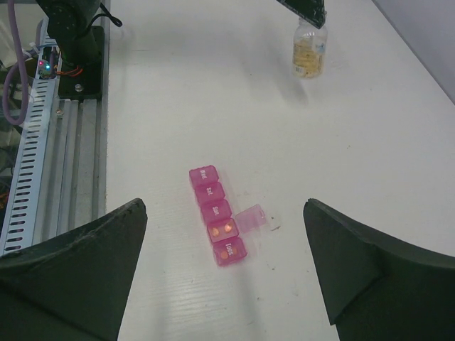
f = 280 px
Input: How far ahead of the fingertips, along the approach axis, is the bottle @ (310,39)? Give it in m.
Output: Close to 0.332 metres.
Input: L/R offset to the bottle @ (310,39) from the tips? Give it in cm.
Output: Looks like 12.2 centimetres to the right.
